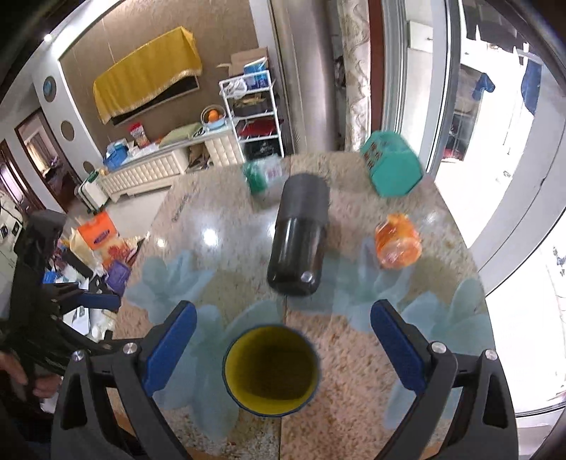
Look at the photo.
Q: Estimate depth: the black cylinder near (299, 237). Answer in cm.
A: I'd say 26.8 cm.
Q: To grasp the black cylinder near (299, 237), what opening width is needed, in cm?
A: Around 6.8 cm, I'd say.
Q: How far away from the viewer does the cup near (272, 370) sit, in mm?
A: The camera is 226 mm from the cup near (272, 370).
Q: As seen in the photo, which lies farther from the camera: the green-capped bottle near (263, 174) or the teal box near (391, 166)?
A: The green-capped bottle is more distant.
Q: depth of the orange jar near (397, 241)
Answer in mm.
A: The orange jar near (397, 241) sits about 250 mm away.
